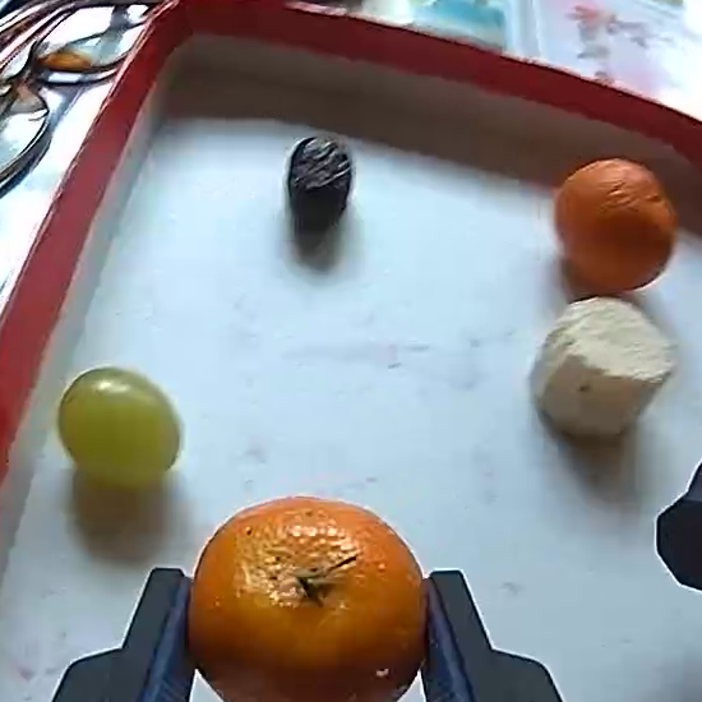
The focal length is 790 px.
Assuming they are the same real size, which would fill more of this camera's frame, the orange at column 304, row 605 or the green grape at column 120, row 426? the orange
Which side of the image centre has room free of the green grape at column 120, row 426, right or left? right
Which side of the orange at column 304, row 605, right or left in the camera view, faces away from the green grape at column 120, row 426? right
